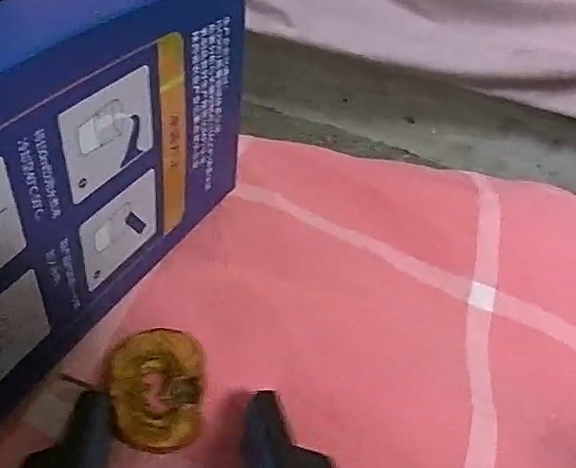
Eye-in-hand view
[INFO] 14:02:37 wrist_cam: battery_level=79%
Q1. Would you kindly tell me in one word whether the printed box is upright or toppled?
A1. Upright

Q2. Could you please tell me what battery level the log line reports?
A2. The log line reports a battery level of 79%.

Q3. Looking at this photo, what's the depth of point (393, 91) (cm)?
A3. 101.0 cm

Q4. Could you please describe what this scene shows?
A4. A blue box printed with pictures and text stands at the left on a pink cloth with paler crossing stripes. A yellowish-brown, ring-like piece lies on the cloth near the dark gripper tips at the bottom. Behind the cloth are a greyish surface and a pale pink fabric.

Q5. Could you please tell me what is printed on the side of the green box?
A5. The box is actually blue, and its side shows illustrations in pale panels along with lines of text.

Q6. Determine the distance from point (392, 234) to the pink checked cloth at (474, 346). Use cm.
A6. 4.9 cm

